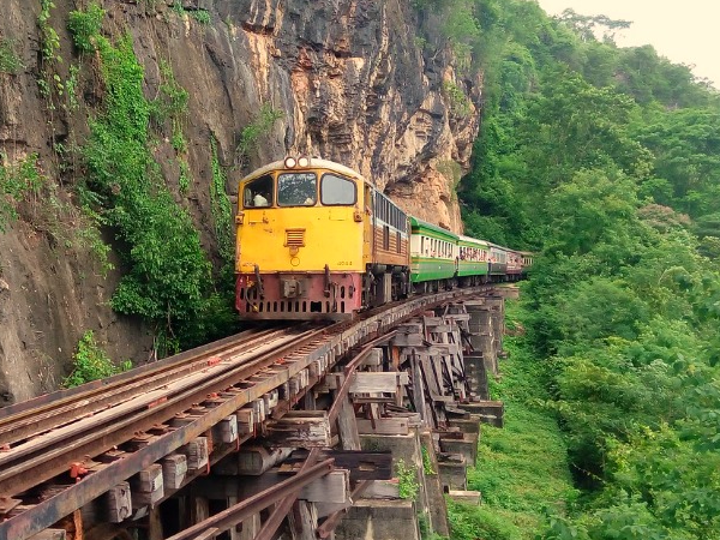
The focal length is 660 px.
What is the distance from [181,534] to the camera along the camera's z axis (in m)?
3.35

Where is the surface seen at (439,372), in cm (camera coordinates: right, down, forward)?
(188, 244, 1580)

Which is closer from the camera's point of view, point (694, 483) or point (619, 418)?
point (694, 483)

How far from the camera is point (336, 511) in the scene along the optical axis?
20.9 ft

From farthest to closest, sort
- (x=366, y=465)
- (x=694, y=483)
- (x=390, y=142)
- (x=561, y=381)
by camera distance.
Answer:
(x=390, y=142), (x=561, y=381), (x=694, y=483), (x=366, y=465)

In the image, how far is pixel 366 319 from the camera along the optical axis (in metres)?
11.4

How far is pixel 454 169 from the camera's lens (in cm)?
3632

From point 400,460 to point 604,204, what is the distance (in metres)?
24.5

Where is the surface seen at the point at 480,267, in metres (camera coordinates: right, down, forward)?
(4.94, -0.12, 27.58)

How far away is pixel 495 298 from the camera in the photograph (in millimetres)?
26291

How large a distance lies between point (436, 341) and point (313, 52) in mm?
9282

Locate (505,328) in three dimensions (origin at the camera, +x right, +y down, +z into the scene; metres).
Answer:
(6.00, 2.41, 27.68)

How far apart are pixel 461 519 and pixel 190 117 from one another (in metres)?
9.28

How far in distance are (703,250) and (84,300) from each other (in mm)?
30743

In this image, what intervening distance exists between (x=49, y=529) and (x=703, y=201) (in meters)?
41.8

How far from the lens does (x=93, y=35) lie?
34.6 ft

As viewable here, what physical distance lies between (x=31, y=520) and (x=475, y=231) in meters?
40.3

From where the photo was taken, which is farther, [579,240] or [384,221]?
[579,240]

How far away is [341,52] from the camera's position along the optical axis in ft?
68.6

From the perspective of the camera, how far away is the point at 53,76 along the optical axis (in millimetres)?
9582

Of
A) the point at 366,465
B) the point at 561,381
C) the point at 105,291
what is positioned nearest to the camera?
the point at 366,465

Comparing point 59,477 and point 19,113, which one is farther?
point 19,113

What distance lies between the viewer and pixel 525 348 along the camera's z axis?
26.0m
